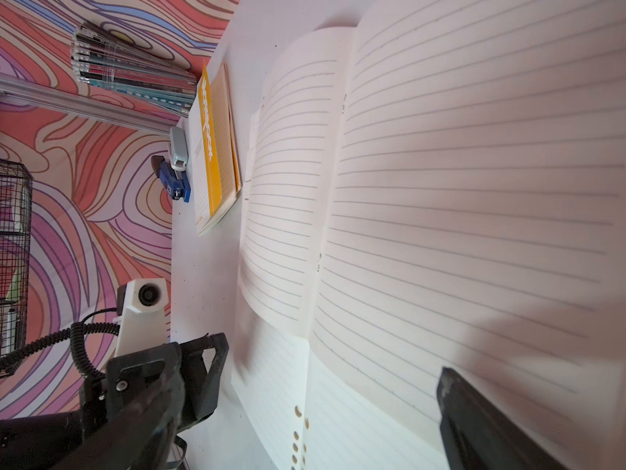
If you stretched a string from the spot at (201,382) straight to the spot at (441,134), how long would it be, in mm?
262
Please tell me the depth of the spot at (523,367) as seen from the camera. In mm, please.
100
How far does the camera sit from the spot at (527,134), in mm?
99
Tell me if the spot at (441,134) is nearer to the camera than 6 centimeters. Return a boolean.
False
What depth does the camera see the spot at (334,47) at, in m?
0.194
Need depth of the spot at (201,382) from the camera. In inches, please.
9.5
